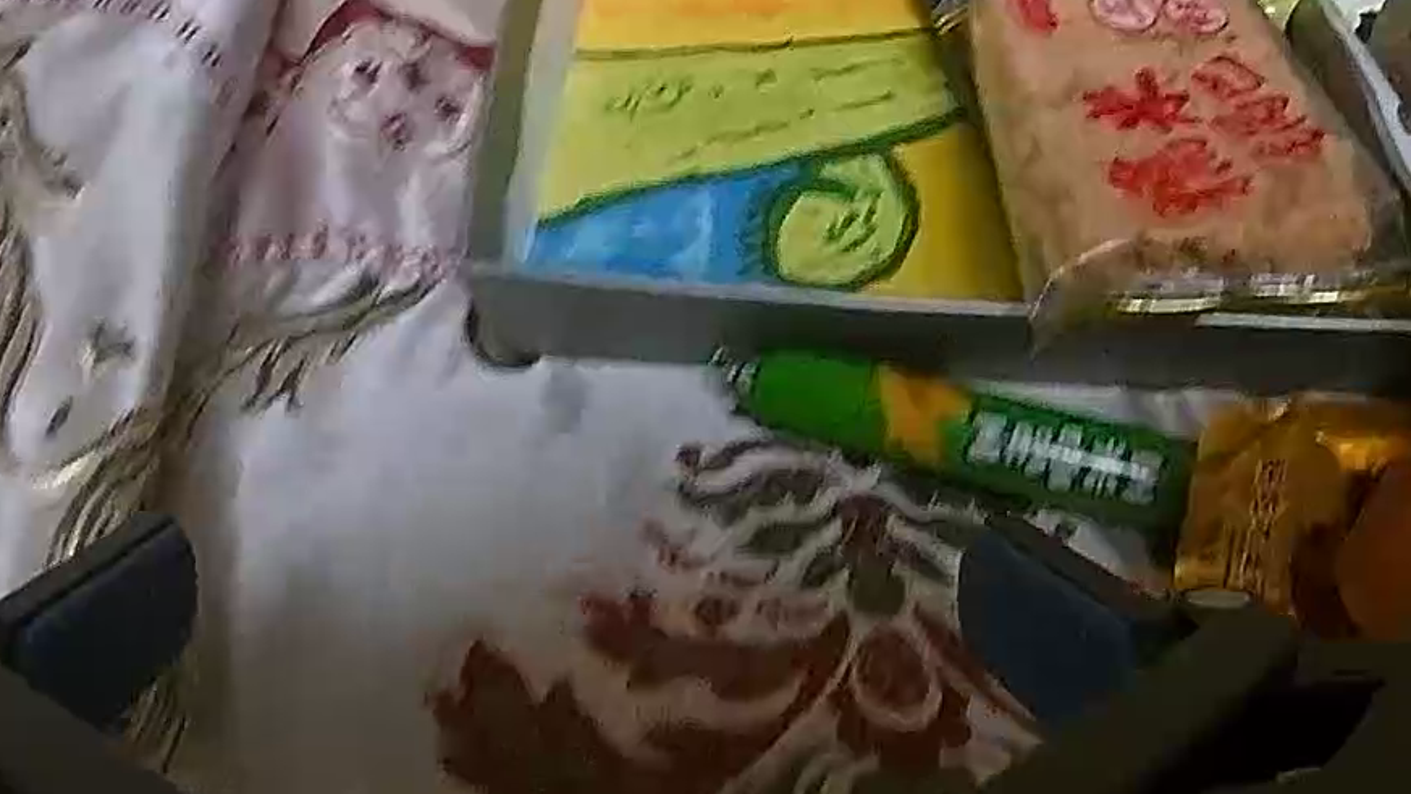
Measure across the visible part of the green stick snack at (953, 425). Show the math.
Real span ≈ 1.9 cm
Endpoints: (941, 483), (963, 385)
Span in the image = √((963 − 941)² + (483 − 385)²) = 100 px
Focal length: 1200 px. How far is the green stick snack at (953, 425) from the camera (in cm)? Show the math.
Distance from the camera = focal length × real span / span in the image = 1200 × 1.9 / 100 = 22.8 cm
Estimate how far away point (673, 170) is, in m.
0.285
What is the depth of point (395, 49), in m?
0.311
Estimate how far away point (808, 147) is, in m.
0.282
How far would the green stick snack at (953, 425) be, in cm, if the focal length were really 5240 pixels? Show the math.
Distance from the camera = focal length × real span / span in the image = 5240 × 1.9 / 100 = 99.6 cm
